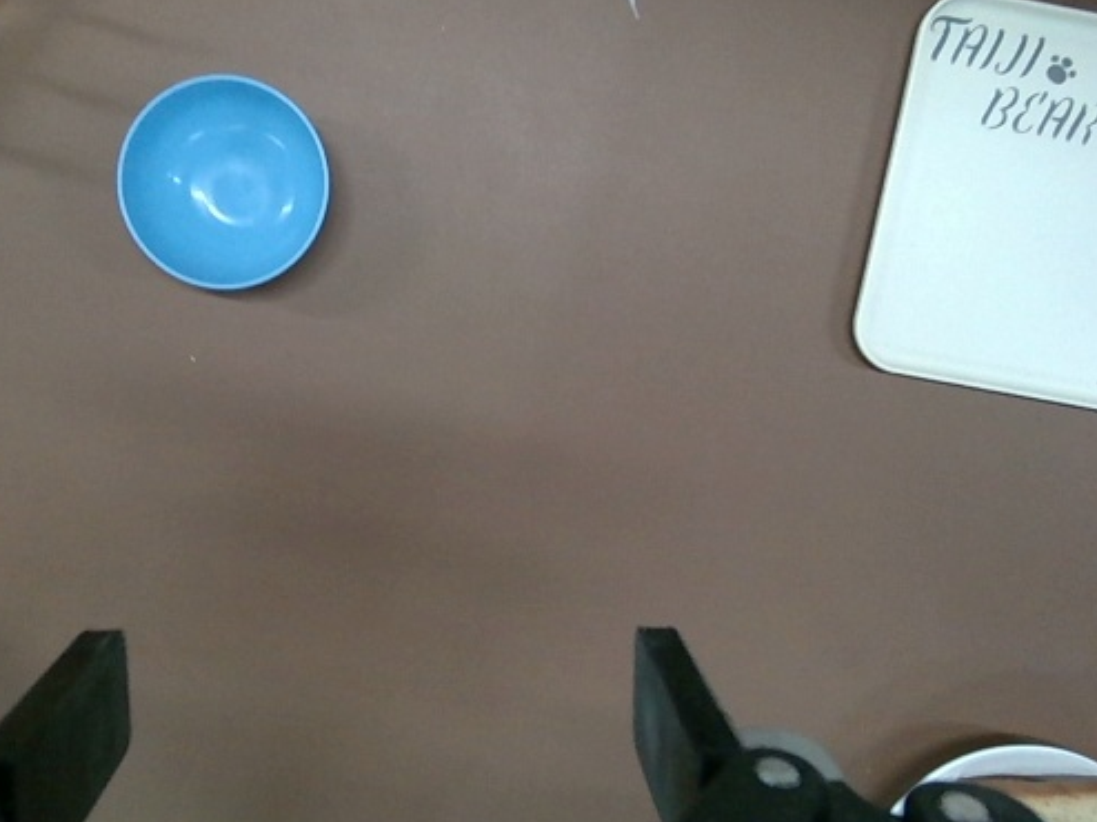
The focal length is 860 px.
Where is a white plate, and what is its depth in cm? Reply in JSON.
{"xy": [1015, 760], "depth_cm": 60.6}
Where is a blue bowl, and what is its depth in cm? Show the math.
Pixel: (225, 183)
Opposite edges: (224, 76), (224, 289)
Apparent size = 289 - 76 = 213 px
Real size ≈ 13.7 cm
Depth = focal length * real size / apparent size = 860 * 13.7 / 213 = 55.3 cm
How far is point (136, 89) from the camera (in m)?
0.590
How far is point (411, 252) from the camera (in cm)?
59.9
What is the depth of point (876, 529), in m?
0.616
